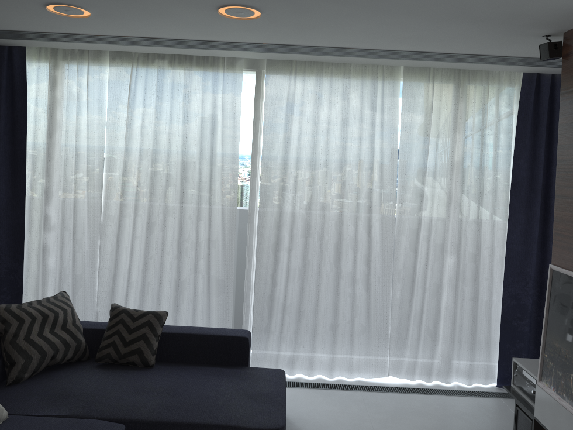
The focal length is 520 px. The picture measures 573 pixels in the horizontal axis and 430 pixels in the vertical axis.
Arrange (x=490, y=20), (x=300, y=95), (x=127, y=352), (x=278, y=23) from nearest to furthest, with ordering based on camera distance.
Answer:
(x=490, y=20) → (x=278, y=23) → (x=127, y=352) → (x=300, y=95)

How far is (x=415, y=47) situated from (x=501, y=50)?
58 cm

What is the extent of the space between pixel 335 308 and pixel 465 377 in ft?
3.92

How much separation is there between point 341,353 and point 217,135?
2046 millimetres

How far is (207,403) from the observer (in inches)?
120

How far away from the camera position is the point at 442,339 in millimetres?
4325

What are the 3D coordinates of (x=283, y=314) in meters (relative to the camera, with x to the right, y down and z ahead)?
(-0.02, 0.80, 4.26)

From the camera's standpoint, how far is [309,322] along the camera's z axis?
4.30 metres

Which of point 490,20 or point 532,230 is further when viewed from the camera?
point 532,230

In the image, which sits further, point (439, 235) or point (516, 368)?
point (439, 235)

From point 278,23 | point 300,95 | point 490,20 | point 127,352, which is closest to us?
point 490,20

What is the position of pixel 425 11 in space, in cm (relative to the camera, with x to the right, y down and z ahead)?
(74, -108, 267)

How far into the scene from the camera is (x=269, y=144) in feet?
13.6

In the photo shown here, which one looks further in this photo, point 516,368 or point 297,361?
point 297,361

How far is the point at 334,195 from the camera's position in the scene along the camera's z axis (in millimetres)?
4225

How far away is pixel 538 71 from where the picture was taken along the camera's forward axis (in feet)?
13.1

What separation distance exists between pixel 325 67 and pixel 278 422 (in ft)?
8.69

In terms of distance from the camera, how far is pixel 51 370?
3.38 metres

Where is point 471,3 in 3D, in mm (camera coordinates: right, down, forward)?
(926, -1057, 2508)

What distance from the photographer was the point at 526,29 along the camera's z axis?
291 centimetres

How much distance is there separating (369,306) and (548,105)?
2.20 m

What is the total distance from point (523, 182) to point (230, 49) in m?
2.57

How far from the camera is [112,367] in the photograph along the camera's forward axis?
3.46 meters
